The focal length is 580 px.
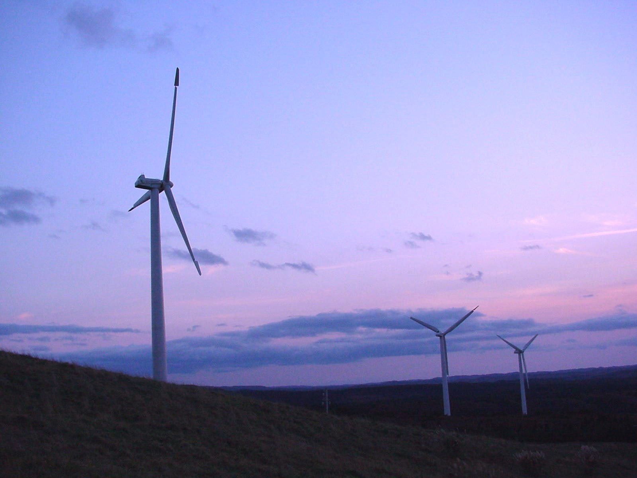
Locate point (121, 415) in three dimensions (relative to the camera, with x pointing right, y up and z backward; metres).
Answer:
(-8.93, -8.01, -26.41)

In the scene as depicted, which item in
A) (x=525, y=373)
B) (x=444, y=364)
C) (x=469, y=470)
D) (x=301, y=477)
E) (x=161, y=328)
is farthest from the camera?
(x=525, y=373)

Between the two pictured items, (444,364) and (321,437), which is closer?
(321,437)

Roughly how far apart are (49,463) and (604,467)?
31.7m

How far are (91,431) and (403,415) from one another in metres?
57.4

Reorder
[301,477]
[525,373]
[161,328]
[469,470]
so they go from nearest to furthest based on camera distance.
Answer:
[301,477]
[469,470]
[161,328]
[525,373]

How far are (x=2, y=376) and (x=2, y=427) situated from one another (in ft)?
26.2

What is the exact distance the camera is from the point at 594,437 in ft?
166

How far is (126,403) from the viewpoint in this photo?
2825cm

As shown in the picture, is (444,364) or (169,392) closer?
(169,392)

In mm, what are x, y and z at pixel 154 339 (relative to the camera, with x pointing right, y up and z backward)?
(-10114, -6231, -35938)

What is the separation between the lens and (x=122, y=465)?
1888 cm

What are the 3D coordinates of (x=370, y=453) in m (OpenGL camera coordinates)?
(2.74, -11.38, -30.89)

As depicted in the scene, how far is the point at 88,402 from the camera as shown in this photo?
87.5ft

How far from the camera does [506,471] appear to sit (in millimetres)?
31281

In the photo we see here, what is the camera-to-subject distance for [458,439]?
116ft

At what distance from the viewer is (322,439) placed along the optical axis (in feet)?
105

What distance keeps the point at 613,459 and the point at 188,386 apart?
27775 millimetres

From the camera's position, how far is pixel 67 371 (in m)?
31.2

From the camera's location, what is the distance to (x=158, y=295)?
36625 mm

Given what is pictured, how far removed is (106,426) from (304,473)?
27.0ft

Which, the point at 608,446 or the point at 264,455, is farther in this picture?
the point at 608,446

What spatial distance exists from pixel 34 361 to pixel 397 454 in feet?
67.4
